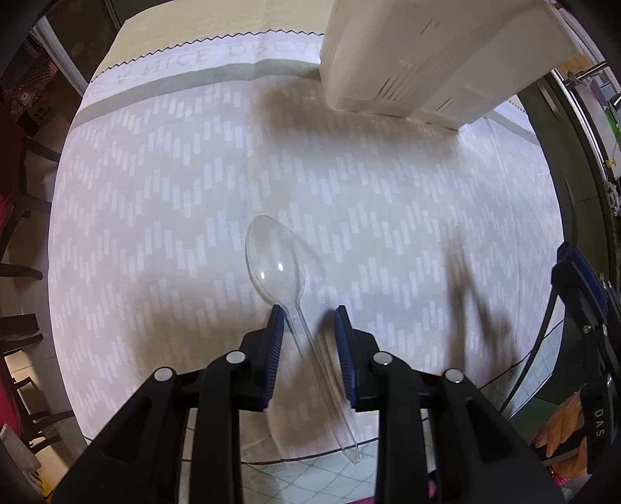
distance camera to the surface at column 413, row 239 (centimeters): 14
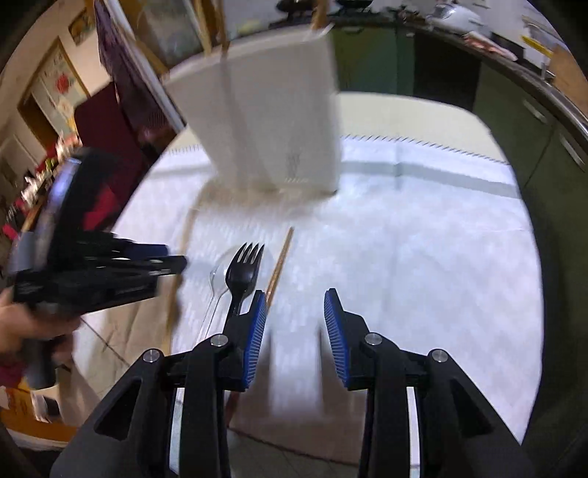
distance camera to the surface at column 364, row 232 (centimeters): 20
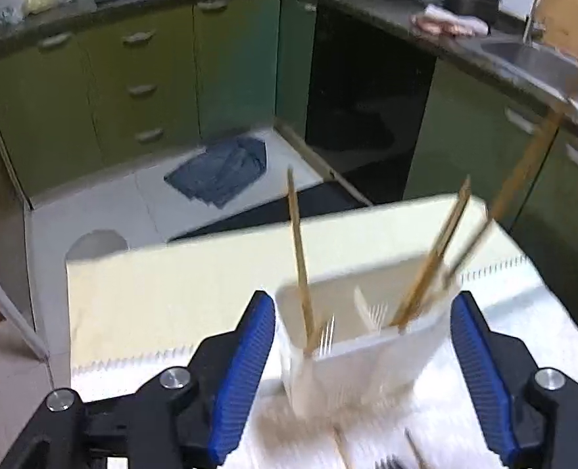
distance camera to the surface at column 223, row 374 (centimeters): 9
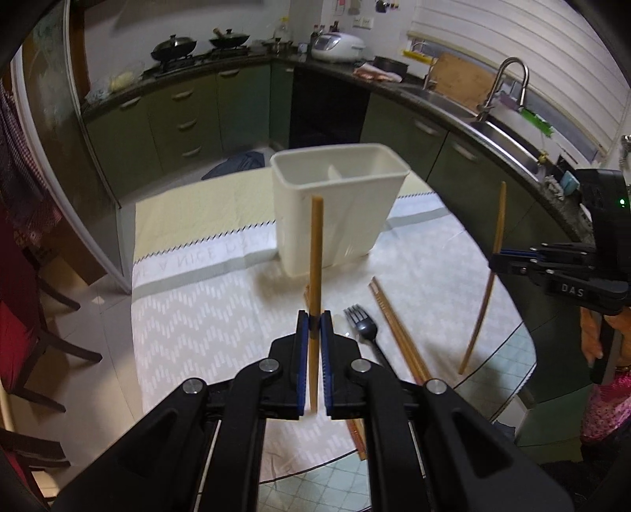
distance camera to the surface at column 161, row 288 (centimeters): 29
